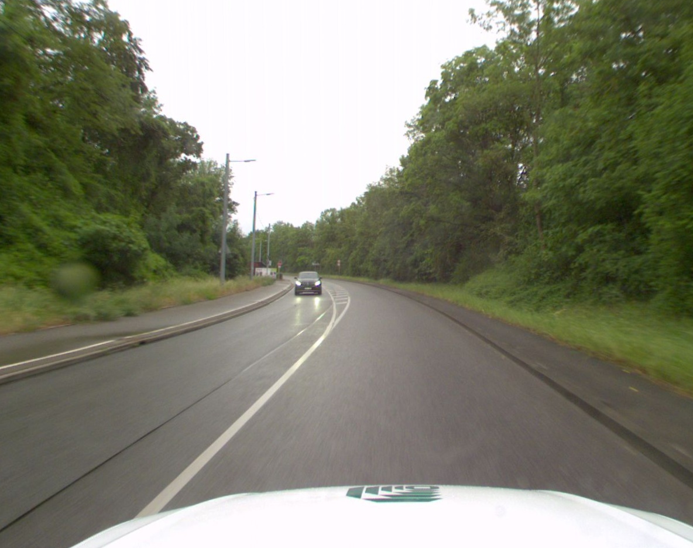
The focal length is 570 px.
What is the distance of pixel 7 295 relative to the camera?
1513 cm

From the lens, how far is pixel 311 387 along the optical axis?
7.77 m

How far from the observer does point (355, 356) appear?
34.5 feet

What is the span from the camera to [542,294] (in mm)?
21579

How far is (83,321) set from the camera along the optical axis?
15718 millimetres

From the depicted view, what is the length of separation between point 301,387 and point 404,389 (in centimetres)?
140

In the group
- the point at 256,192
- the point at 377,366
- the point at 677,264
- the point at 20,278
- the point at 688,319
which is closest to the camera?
the point at 377,366

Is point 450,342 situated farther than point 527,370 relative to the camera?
Yes

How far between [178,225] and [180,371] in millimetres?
42109

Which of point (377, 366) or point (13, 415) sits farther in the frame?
point (377, 366)

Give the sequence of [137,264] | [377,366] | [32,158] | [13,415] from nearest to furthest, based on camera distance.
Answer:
[13,415] < [377,366] < [137,264] < [32,158]

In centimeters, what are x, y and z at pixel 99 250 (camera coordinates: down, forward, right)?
(-88, 2200, -916)

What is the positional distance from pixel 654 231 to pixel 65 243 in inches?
753

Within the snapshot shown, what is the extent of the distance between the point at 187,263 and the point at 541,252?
31.7 meters

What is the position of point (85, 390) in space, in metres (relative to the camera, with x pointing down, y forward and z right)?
(1.51, 7.70, -3.37)

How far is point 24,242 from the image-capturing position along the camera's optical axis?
20.3 metres

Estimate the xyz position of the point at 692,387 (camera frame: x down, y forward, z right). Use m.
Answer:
(1.29, 6.26, 4.00)

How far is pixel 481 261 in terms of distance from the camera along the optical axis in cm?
3716

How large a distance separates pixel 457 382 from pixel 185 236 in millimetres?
40103

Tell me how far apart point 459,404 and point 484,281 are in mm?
21310

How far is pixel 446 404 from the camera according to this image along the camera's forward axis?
6.48 metres

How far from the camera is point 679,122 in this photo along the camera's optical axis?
38.3 feet

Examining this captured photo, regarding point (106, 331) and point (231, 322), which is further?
point (231, 322)
